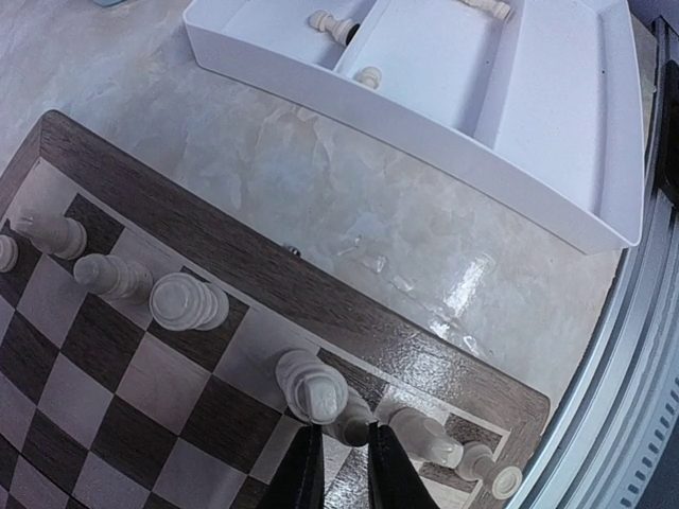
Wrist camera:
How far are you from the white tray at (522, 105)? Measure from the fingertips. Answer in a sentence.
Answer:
The gap is 0.214m.
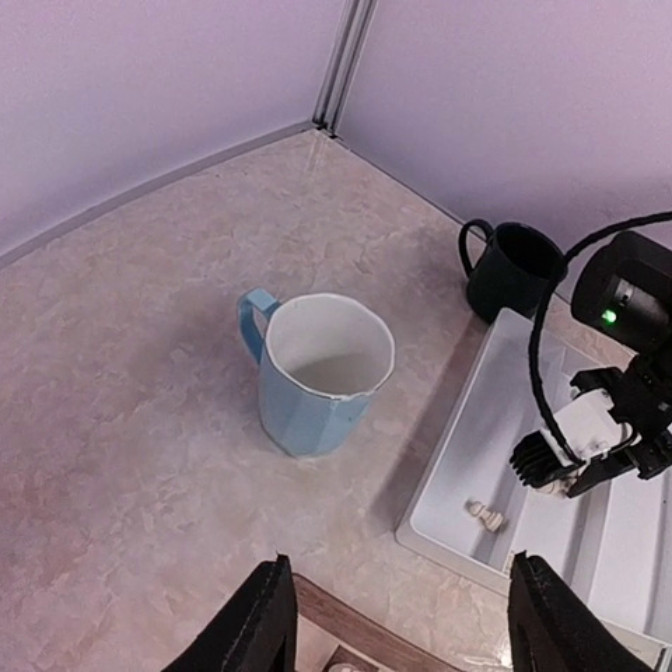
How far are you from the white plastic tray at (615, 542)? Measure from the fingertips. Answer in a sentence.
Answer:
The gap is 0.395m.
